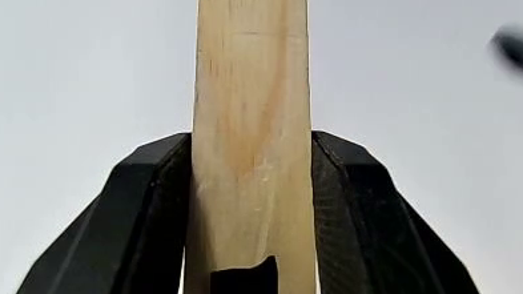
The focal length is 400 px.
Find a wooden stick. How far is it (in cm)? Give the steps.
Location: (252, 204)
Edges: (196, 93), (308, 93)
Size in pixels = 308 − 196 = 112 px
Actual size ≈ 2.7 cm
Distance from the camera = focal length × actual size ÷ size in pixels = 400 × 2.7 ÷ 112 = 9.6 cm
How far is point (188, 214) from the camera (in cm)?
8.8
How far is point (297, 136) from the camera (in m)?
0.094
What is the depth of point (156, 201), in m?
0.071
